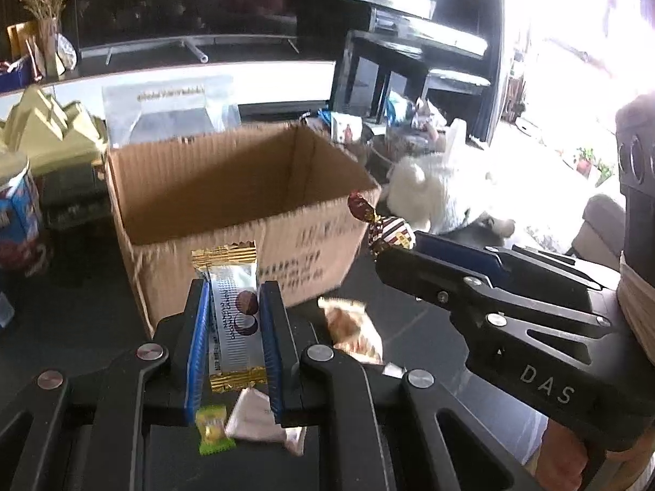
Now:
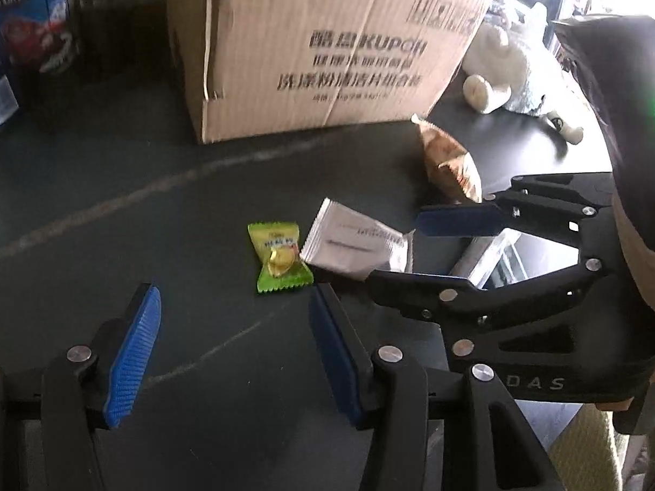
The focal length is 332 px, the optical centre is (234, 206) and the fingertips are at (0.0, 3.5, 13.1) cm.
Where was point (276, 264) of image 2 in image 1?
[209, 437]
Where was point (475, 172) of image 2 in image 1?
[375, 334]
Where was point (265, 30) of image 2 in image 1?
[182, 291]
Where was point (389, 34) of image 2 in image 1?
[282, 260]
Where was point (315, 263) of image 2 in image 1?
[235, 436]
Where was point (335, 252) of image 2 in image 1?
[248, 427]
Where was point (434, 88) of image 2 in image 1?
[339, 270]
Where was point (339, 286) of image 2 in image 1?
[256, 445]
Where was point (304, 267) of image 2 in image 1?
[228, 439]
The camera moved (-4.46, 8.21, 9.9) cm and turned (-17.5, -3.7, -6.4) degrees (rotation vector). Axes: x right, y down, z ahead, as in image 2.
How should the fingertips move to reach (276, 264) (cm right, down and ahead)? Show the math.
In image 1: (209, 437)
Lens distortion: too large to triangulate
Depth by eye ≈ 18.0 cm
Right of the camera = (x - centre x) * depth / focal length = (276 - 234) * 18.0 / 332 = 2.3 cm
Down from the camera = (y - centre y) * depth / focal length = (264 - 206) * 18.0 / 332 = 3.1 cm
From the fingertips = (right, down, depth) - fingertips = (2.3, 3.1, 18.0) - (0.0, 3.5, 13.1) = (2.3, -0.4, 4.9) cm
Between the fingers? no
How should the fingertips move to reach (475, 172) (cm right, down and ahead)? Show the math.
In image 1: (375, 334)
Lens distortion: too large to triangulate
Depth by eye ≈ 21.6 cm
Right of the camera ≈ 19.6 cm
Down from the camera ≈ -2.8 cm
From the fingertips = (right, down, depth) - fingertips = (19.6, -2.8, 21.6) - (0.0, 3.5, 13.1) = (19.6, -6.3, 8.5) cm
Between the fingers? no
